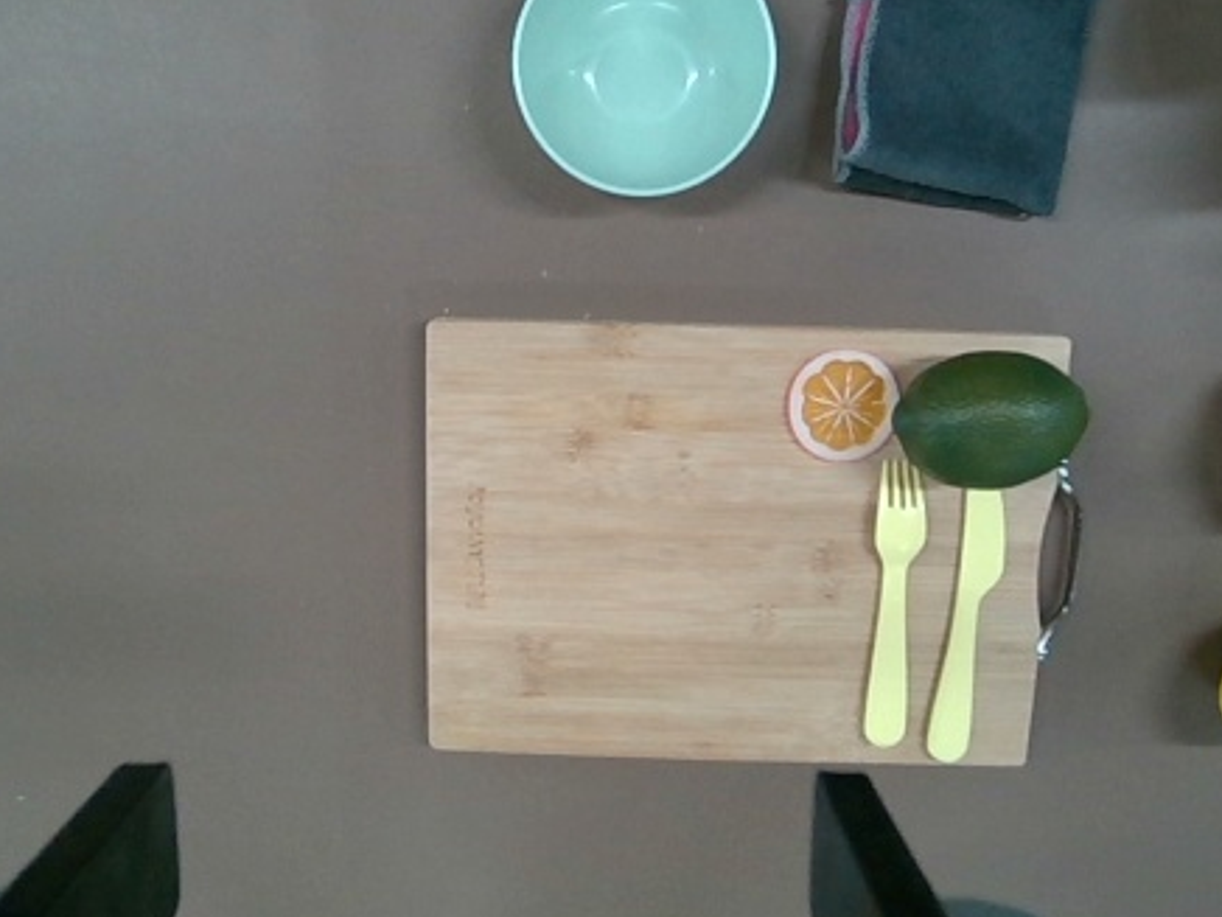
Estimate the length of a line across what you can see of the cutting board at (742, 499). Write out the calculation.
Actual span ≈ 23.8 cm
Endpoints: (735, 758), (748, 327)
Span in pixels = √((748 - 735)² + (758 - 327)²) = 431 px
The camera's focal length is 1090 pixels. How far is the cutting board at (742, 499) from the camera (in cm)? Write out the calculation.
Depth = focal length · actual span / span in pixels = 1090 · 23.8 / 431 = 60.2 cm
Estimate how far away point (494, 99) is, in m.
0.550
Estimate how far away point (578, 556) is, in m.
0.577
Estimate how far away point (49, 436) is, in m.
0.588
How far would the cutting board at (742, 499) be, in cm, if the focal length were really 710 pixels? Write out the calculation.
Depth = focal length · actual span / span in pixels = 710 · 23.8 / 431 = 39.2 cm
